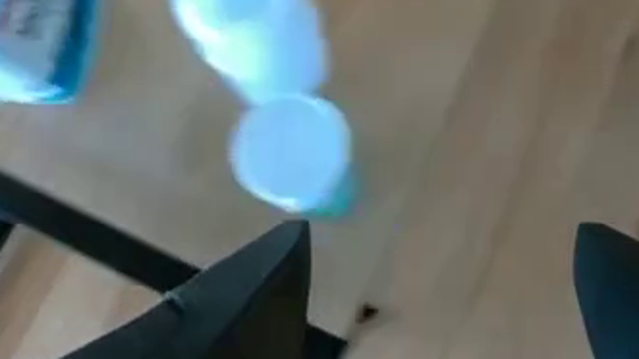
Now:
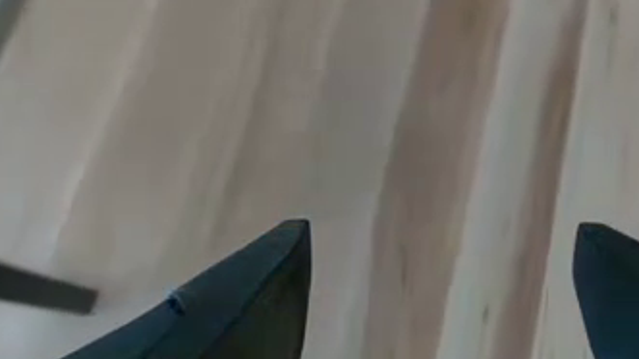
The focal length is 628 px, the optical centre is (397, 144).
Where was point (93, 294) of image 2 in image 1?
[376, 314]
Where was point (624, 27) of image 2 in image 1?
out of view
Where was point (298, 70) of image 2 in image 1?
[561, 145]
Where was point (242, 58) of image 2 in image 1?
[513, 127]
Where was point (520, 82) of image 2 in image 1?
out of view
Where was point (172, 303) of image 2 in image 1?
on the gripper
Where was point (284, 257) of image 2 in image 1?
on the gripper
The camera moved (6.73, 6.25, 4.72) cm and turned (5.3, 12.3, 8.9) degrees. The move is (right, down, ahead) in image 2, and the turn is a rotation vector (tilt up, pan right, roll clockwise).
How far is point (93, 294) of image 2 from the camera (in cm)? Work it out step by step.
In image 1: (376, 314)
Lens distortion: small
Corrected for the turn = (376, 314) rotated by (-5.3, -12.3, -8.9) degrees = (269, 396)
Parallax in x = 269 - 93 = 176 px
Pixels from centre = 269 - 397 = -128 px
Depth = (focal length * move right - pixels from centre * move ahead) / parallax = (628 * 6.73 - (-128) * 4.72) / 176 = (4226.44 - (-604.16)) / 176 = 4830.6 / 176 = 27.4 cm
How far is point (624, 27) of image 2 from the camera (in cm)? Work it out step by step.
In image 1: out of view, so can't triangulate
Depth: about 35.1 cm
